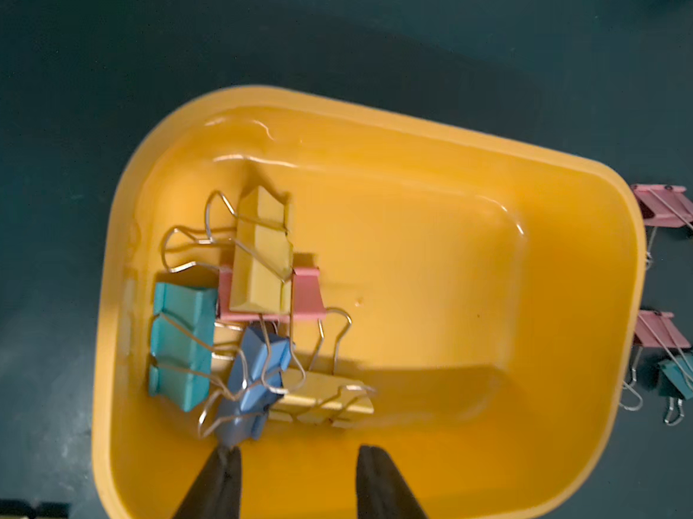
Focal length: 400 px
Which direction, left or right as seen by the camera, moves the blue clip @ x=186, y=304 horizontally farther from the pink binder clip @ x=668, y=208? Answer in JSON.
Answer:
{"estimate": "left"}
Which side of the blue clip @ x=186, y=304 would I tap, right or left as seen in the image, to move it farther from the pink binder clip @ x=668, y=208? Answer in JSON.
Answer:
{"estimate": "right"}
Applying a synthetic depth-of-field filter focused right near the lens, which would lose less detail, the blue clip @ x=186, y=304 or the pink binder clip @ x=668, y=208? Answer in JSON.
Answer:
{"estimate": "the blue clip"}
